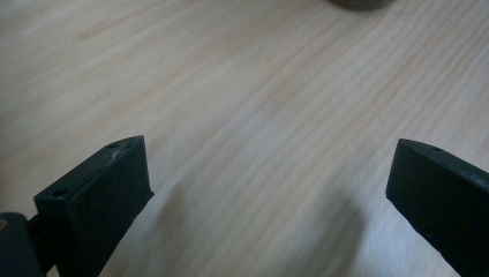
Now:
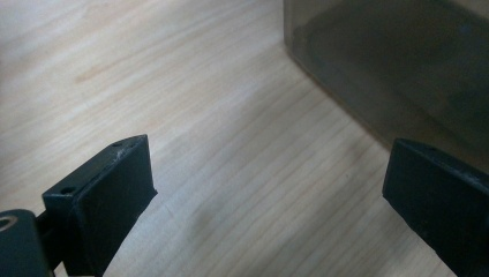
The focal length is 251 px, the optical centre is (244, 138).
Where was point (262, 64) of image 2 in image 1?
[279, 18]
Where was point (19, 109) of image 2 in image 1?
[16, 66]
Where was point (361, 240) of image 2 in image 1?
hidden
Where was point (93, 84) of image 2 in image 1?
[101, 40]
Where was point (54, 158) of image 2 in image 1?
[65, 114]
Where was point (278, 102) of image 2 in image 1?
[301, 53]
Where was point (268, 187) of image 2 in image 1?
[301, 132]
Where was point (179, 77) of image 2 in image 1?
[194, 32]
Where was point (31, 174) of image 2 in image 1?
[40, 131]
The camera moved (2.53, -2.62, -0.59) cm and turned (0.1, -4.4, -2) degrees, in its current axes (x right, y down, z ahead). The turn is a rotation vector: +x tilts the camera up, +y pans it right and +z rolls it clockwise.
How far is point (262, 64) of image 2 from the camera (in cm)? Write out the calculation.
Match in image 1: (279, 18)
Lens distortion: small
Corrected for the turn = (279, 18) rotated by (-0.1, 4.4, 2) degrees = (303, 18)
Parallax in y = 18 - 64 = -46 px
Pixels from centre = 18 - 138 = -120 px
Depth = (focal length · move down - pixels from centre · move ahead) / parallax = (251 · (-2.62) - (-120) · (-0.59)) / (-46) = (-657.62 - 70.8) / (-46) = -728.42 / (-46) = 15.8 cm
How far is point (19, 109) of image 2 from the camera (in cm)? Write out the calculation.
Match in image 1: (16, 66)
Lens distortion: small
Corrected for the turn = (16, 66) rotated by (-0.1, 4.4, 2) degrees = (51, 64)
Parallax in y = 64 - 109 = -45 px
Pixels from centre = 64 - 138 = -74 px
Depth = (focal length · move down - pixels from centre · move ahead) / parallax = (251 · (-2.62) - (-74) · (-0.59)) / (-45) = (-657.62 - 43.66) / (-45) = -701.28 / (-45) = 15.6 cm
